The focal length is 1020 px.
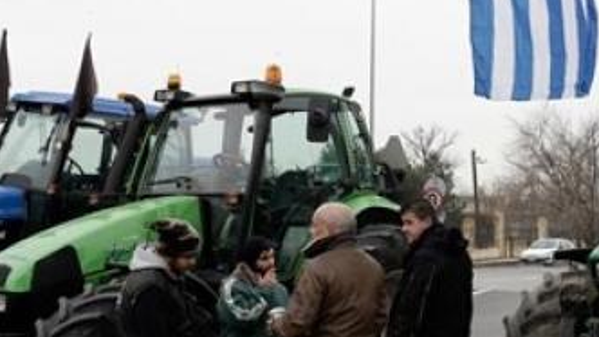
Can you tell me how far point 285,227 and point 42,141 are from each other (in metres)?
3.82

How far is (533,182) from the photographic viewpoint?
64.3m

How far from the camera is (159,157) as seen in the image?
8.64 meters

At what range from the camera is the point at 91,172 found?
1133 centimetres

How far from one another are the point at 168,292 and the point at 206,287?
1834 millimetres

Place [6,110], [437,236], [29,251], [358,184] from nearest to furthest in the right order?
[437,236]
[29,251]
[358,184]
[6,110]

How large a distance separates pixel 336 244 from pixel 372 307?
0.39 m

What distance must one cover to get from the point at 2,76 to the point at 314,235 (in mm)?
5981

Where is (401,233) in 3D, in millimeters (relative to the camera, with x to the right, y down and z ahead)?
(851, 542, 8514)

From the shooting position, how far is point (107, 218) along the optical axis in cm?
779

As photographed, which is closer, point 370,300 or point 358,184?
point 370,300

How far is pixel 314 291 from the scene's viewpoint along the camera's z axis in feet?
17.7

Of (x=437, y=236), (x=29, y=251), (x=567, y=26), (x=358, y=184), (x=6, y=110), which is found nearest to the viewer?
(x=567, y=26)

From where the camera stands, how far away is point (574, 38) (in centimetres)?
529

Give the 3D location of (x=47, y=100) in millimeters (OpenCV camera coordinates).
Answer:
(-2657, -748, 11330)

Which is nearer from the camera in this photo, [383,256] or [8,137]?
[383,256]

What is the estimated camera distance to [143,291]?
215 inches

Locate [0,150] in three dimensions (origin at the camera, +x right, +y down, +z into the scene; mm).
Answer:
(-3105, -210, 11277)

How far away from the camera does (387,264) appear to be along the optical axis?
820cm

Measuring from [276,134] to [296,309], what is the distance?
125 inches

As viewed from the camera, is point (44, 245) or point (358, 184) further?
point (358, 184)

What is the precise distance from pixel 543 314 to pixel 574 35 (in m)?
1.83

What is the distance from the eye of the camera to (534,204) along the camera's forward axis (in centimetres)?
6942
